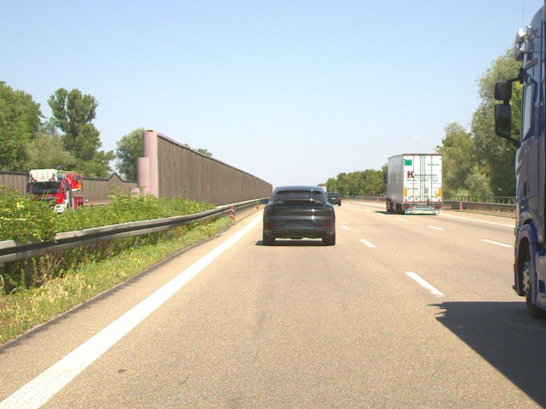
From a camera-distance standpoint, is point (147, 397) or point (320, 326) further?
point (320, 326)

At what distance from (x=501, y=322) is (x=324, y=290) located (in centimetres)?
519

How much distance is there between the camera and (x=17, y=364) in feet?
39.6

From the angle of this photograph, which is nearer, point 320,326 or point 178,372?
point 178,372

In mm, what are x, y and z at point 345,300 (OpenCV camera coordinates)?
(999, 1312, 19233)

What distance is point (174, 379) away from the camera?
11216 mm

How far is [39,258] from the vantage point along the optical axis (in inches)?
837

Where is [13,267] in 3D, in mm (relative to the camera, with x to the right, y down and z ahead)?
(-3220, 786, 17498)

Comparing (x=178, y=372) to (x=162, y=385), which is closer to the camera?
(x=162, y=385)

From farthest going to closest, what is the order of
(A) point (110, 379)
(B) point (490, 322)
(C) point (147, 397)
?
1. (B) point (490, 322)
2. (A) point (110, 379)
3. (C) point (147, 397)

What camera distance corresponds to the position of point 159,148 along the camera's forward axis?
48.1 metres

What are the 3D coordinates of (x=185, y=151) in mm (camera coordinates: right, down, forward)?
(-3485, -2094, 55955)

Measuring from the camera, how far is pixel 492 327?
1569 centimetres

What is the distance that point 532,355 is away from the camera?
1294 cm

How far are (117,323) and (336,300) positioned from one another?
4292 millimetres

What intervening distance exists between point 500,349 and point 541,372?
5.82 ft

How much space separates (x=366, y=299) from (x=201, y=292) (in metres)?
2.61

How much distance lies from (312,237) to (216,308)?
18.5 metres

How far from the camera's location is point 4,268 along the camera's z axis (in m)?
17.5

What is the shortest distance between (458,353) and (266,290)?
26.7 feet

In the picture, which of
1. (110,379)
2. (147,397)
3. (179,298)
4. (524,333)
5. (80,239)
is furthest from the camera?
(80,239)

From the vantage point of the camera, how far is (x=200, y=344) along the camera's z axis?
1381 cm

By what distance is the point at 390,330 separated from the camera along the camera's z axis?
50.4ft
